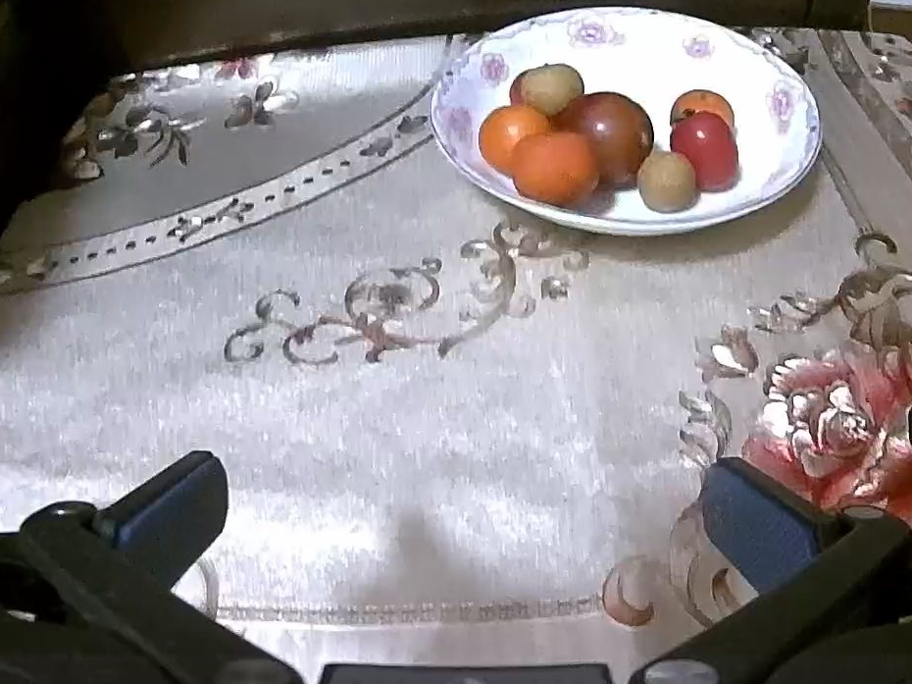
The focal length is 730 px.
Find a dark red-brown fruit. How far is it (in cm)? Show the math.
Location: (614, 130)
Endpoints: (584, 95), (637, 170)
Apparent span = √((637 - 584)² + (170 - 95)²) = 92 px
Physical span ≈ 3.9 cm
Depth = focal length · physical span / apparent span = 730 · 3.9 / 92 = 30.9 cm
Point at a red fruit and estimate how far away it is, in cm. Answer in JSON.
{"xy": [704, 151], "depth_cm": 29.1}
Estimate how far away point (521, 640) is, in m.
0.19
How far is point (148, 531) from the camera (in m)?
0.10
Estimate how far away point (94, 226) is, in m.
0.33
